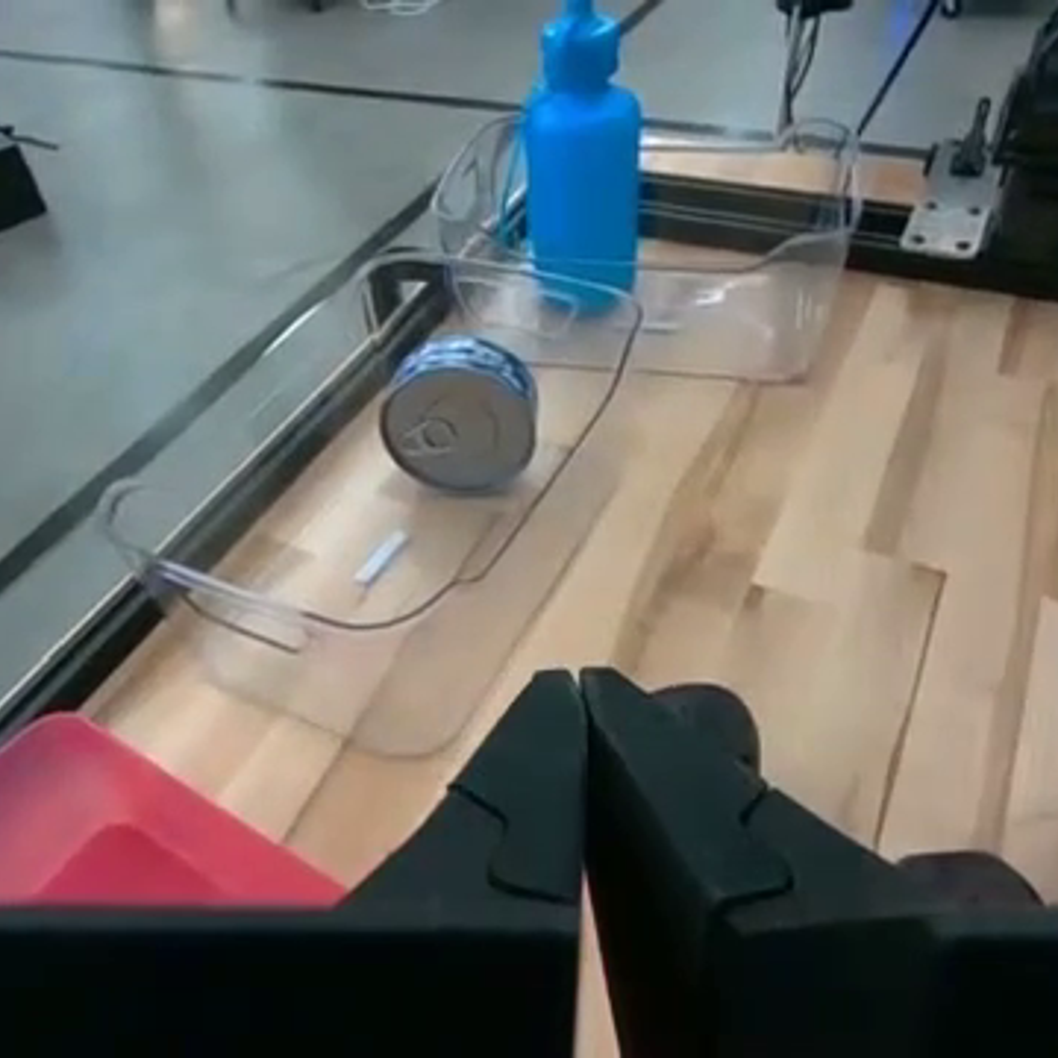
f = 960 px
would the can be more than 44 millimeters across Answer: Yes
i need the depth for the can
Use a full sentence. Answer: The depth of the can is 509 millimeters.
